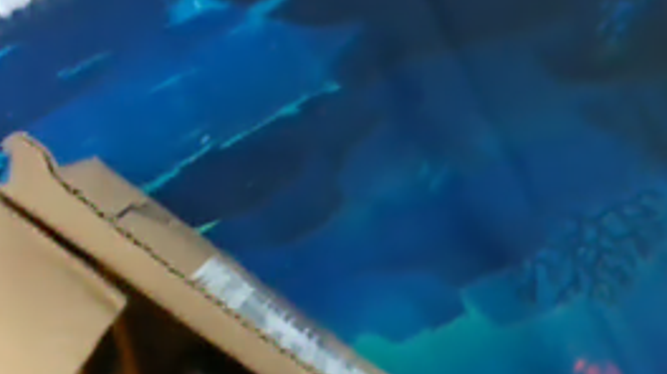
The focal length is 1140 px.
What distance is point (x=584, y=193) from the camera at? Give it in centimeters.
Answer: Close to 52.1 centimeters.
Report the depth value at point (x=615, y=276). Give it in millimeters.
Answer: Somewhere near 524 millimeters.
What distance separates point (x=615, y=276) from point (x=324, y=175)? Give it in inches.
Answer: roughly 5.6 inches
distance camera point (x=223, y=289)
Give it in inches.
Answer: 17.1 inches, roughly.
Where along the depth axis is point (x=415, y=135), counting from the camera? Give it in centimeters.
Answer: About 51.7 centimeters.
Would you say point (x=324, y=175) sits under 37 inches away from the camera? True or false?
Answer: true
